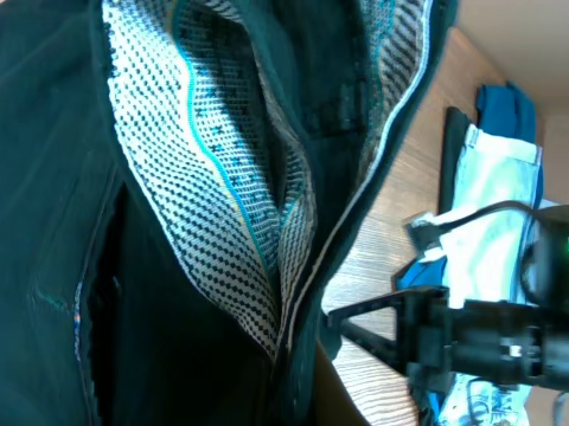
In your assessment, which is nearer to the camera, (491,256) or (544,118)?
(491,256)

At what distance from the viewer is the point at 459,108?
1.967 ft

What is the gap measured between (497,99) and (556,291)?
504 millimetres

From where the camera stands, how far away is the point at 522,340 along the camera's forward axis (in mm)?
248

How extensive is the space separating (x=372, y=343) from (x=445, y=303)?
6.9 cm

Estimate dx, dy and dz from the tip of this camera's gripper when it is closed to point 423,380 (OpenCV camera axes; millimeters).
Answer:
(96, 81, 166)

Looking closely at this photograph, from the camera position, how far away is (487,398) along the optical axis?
1.905 feet

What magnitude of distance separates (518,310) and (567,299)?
0.032 meters

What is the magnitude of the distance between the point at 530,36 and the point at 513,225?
0.302 m

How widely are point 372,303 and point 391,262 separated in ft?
0.649

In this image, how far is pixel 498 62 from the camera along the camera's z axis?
672 millimetres

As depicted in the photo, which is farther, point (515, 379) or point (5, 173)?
point (515, 379)

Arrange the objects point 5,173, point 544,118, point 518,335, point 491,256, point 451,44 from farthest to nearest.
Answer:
point 544,118
point 491,256
point 451,44
point 518,335
point 5,173

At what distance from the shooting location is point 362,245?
1.478 ft

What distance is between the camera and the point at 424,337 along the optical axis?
26.5 cm

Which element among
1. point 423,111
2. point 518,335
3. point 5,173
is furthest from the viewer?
point 423,111

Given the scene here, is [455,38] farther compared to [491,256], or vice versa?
[491,256]

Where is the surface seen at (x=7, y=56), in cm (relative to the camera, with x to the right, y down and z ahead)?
(-14.5, -8.2, 20.1)

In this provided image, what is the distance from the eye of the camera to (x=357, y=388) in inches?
17.74

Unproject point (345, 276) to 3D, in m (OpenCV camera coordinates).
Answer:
(0.069, 0.071, 0.433)

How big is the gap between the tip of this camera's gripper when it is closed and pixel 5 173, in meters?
0.176

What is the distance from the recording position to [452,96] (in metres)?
0.581

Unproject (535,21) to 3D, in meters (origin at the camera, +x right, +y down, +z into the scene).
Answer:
(0.368, -0.281, 0.556)

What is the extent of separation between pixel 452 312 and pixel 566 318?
0.225ft

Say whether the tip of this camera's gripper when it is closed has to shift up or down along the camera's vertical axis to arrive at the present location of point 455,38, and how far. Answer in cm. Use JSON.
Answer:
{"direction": "up", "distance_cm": 30.2}

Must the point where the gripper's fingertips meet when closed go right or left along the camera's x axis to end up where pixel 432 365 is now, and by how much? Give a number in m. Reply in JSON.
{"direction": "right", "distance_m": 0.100}

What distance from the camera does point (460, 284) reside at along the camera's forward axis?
58.2cm
